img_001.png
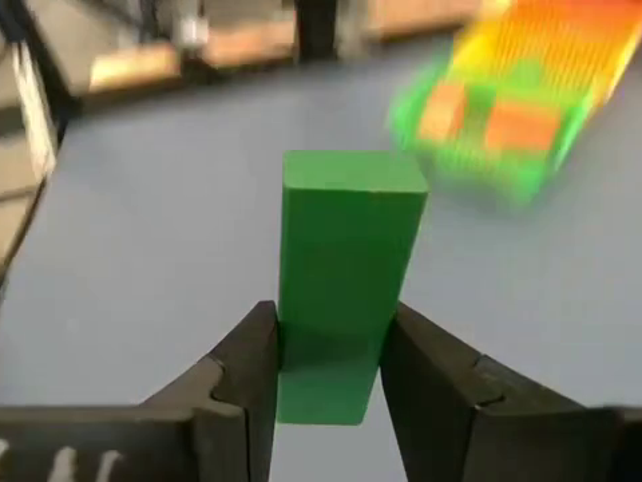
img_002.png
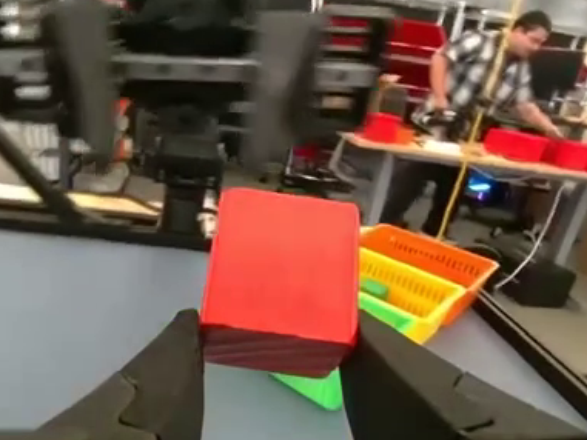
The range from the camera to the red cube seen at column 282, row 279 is 9.7 cm.
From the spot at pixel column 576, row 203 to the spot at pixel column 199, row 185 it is 279.6 cm.
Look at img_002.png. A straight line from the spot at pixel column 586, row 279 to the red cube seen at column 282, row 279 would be 378.1 cm long.
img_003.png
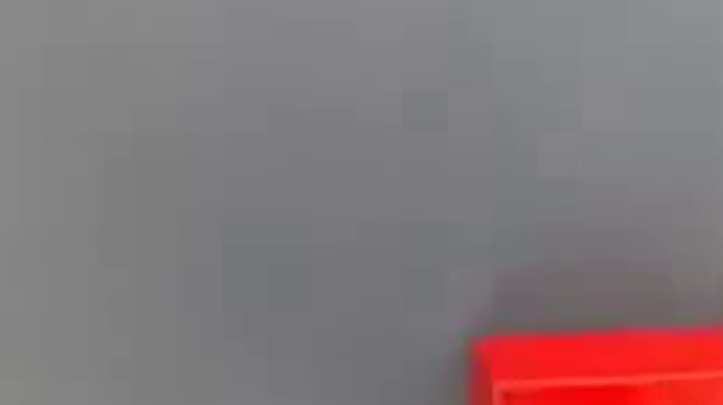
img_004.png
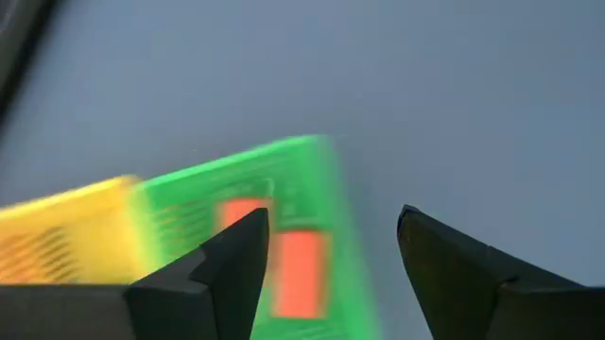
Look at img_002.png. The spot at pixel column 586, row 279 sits 339.1 cm from the camera.
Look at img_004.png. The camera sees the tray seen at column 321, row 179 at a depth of 22.8 cm.
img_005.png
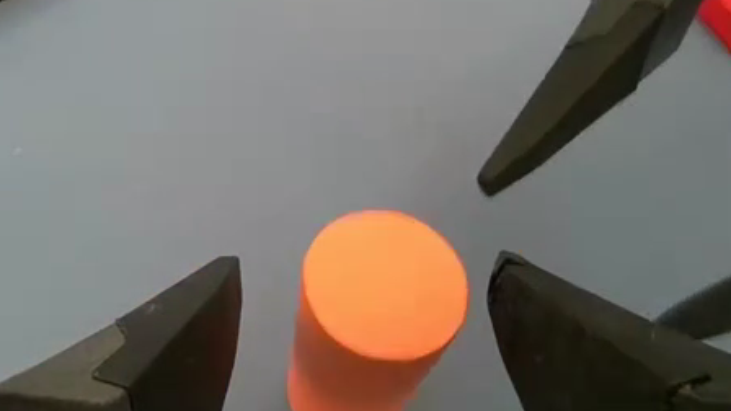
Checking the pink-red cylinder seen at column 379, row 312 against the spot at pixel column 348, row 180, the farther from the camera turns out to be the spot at pixel column 348, row 180.
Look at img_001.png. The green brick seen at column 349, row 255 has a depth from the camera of 8.0 cm.
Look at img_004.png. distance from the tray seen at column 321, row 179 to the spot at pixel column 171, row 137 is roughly 12.2 cm
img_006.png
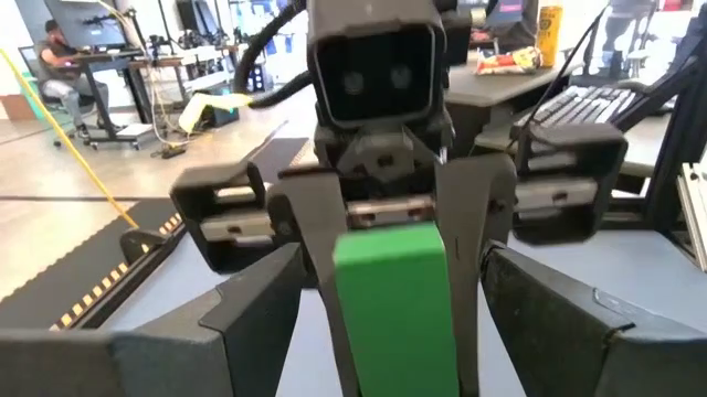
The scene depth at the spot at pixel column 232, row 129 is 452.7 cm.
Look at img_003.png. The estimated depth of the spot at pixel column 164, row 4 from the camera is 9.6 cm.
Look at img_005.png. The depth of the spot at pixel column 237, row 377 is 13.8 cm.
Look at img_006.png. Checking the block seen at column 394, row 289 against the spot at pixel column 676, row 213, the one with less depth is the block seen at column 394, row 289.
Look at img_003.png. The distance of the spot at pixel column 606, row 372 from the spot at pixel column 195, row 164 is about 5.0 cm.
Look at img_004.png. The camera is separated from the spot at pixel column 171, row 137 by 23.9 cm.
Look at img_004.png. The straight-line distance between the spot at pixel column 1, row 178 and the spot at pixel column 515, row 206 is 40.8 cm.
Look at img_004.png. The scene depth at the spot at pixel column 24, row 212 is 19.2 cm.
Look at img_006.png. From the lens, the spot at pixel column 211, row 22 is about 481.0 cm away.
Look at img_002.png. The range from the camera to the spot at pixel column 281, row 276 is 9.8 cm.
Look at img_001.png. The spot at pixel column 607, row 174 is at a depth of 39.1 cm.
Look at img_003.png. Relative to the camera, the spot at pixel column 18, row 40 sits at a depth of 9.5 cm.
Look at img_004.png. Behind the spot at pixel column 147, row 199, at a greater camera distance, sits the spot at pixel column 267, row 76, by 3.6 cm.
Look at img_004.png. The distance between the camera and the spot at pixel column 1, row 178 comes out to 25.3 cm.
